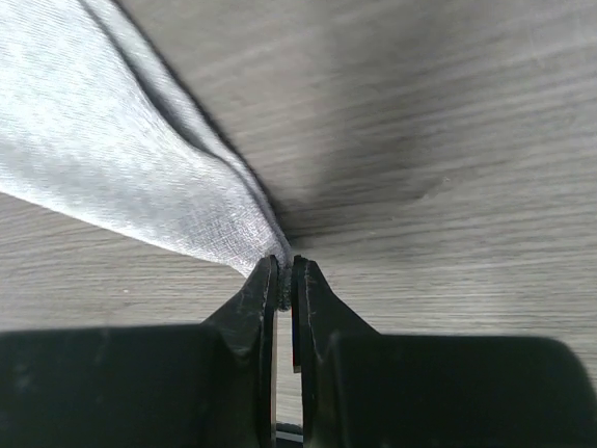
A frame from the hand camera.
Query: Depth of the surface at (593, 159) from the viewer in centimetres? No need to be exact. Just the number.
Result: 10
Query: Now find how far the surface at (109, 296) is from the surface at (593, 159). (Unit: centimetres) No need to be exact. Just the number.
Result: 24
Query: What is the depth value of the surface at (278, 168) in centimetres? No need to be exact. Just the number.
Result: 14
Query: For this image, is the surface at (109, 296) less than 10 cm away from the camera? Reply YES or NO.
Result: NO.
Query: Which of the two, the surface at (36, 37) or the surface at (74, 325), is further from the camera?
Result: surface at (74, 325)
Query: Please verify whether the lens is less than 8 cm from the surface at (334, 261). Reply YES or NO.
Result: NO.
